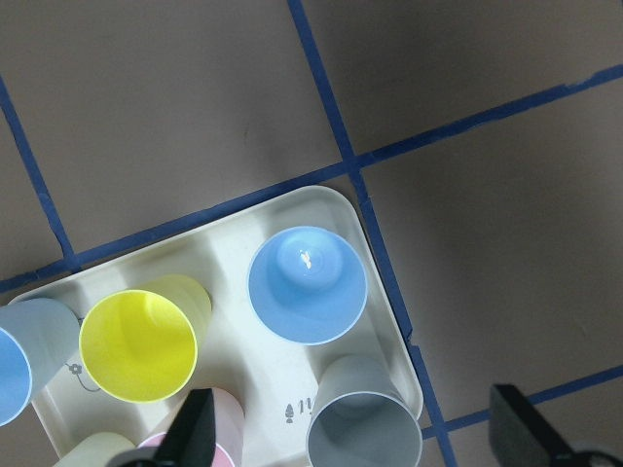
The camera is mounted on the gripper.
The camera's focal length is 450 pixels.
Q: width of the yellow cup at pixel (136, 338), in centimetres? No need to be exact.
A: 8 centimetres.
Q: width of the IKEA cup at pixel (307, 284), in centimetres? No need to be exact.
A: 8 centimetres.
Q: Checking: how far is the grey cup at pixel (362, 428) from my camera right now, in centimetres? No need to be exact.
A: 35 centimetres.
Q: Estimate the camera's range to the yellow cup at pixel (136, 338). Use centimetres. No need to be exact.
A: 33 centimetres.
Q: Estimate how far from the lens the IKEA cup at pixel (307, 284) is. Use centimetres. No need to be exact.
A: 35 centimetres.
